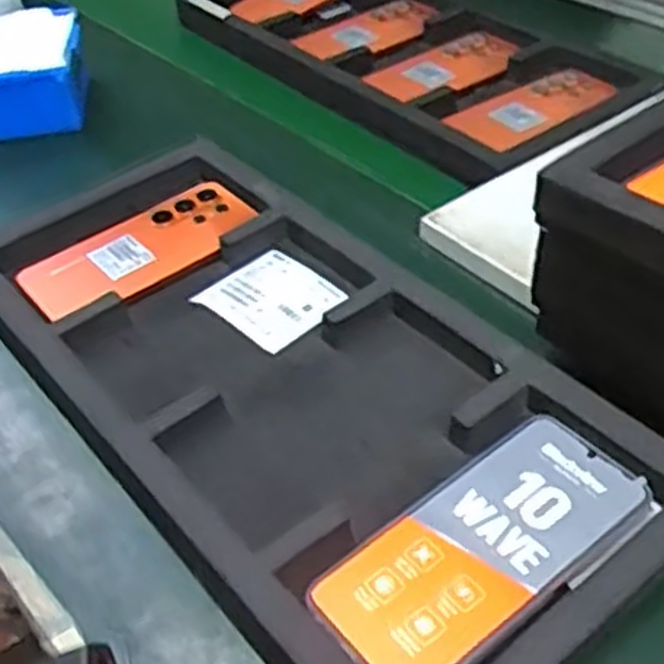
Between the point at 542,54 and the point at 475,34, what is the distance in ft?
0.262

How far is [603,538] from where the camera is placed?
0.434 meters

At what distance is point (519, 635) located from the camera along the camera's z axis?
395 mm

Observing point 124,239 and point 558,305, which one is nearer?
point 558,305

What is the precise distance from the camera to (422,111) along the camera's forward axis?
0.762 m

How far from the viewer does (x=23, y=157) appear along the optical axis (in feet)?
2.597

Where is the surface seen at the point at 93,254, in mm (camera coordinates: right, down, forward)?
(-172, -55, 643)

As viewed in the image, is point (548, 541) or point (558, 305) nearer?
point (548, 541)

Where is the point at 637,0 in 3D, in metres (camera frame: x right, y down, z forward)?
(0.349, -0.378, 1.020)

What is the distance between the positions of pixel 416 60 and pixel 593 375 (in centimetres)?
45.4

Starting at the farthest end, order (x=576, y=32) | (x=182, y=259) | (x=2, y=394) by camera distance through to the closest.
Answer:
(x=576, y=32) > (x=182, y=259) > (x=2, y=394)

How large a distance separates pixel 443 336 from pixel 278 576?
202mm

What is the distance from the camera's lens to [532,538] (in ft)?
1.442

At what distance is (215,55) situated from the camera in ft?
3.070

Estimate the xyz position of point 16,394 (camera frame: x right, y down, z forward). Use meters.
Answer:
(-0.201, 0.040, 0.567)

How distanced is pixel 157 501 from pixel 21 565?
0.087 meters

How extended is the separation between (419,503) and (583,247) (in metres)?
0.157

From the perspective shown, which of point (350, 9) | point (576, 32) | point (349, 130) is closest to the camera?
point (349, 130)

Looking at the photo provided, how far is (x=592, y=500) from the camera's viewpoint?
454 mm

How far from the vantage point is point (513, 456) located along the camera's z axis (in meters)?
0.477

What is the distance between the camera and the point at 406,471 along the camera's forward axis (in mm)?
482

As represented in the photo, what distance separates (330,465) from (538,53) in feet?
1.743

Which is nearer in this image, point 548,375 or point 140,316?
point 548,375
